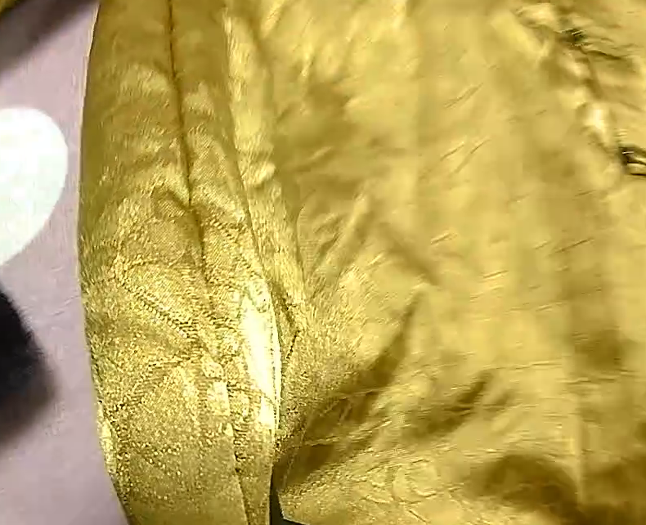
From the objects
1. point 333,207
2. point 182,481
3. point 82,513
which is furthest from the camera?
point 333,207

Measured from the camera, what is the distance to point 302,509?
135 millimetres

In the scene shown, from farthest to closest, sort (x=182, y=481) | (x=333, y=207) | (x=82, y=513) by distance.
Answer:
1. (x=333, y=207)
2. (x=82, y=513)
3. (x=182, y=481)

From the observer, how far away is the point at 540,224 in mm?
195

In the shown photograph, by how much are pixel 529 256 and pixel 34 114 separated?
0.660 feet

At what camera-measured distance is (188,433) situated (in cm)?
8.1

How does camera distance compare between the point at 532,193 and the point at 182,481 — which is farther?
the point at 532,193

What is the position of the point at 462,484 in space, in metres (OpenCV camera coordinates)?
(0.050, 0.072, 0.155)

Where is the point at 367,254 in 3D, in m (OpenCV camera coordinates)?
(0.015, -0.003, 0.168)

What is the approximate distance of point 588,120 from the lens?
0.221 m

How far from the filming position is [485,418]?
0.536 ft

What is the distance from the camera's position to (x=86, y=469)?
0.137 m

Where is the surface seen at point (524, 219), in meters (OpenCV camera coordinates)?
(0.082, -0.020, 0.194)

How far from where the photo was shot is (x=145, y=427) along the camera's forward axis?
0.079 metres

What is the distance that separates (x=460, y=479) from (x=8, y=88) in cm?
22.9

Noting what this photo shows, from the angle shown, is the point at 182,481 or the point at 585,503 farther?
the point at 585,503

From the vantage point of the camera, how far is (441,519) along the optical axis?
148 mm

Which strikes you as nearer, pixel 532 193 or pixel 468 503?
pixel 468 503

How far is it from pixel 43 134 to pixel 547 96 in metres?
0.223

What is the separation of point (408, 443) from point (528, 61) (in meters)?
0.192

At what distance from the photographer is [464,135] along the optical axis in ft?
0.649

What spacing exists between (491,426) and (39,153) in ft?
0.631
